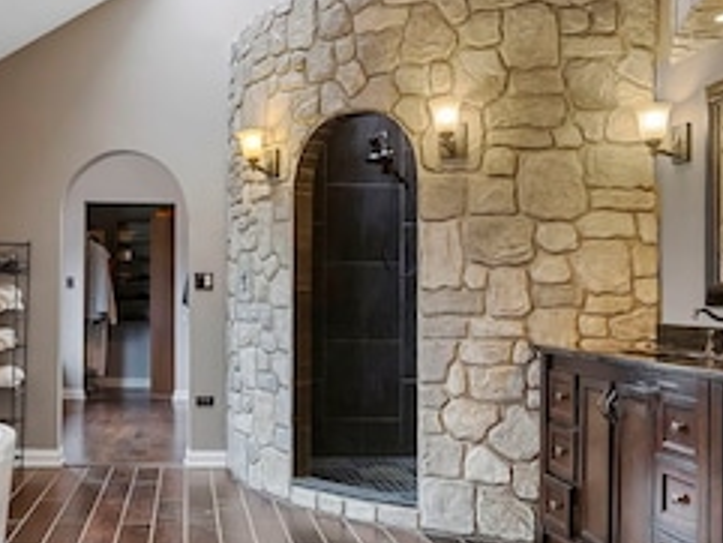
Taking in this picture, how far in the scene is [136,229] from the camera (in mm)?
10181

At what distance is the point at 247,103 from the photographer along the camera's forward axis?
5133mm

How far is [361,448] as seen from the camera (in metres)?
5.63

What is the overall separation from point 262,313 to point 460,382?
1.30 m

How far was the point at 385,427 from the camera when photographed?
223 inches

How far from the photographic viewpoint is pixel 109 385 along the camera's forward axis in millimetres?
9512

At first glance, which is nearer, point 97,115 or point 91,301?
point 97,115

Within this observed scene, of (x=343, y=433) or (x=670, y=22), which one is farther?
(x=343, y=433)

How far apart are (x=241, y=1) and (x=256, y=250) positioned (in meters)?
1.97

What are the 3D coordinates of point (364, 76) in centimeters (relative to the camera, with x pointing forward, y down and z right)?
(458, -105, -2)

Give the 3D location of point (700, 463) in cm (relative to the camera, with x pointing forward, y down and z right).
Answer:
(291, 63, 107)

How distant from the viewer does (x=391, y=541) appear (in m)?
4.10

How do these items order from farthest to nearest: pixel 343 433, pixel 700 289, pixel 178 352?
pixel 178 352 > pixel 343 433 > pixel 700 289

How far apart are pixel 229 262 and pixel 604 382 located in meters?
2.72

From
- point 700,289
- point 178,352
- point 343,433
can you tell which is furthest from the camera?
point 178,352

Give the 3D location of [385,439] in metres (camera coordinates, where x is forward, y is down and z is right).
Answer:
(5.66, 1.13, 0.12)

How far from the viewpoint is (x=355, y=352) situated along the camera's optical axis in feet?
18.6

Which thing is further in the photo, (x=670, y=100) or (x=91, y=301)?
(x=91, y=301)

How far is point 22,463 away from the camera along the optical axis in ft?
17.7

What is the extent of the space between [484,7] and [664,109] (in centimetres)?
100

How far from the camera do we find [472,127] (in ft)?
14.3

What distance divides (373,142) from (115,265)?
17.5 feet

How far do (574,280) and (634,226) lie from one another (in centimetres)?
39
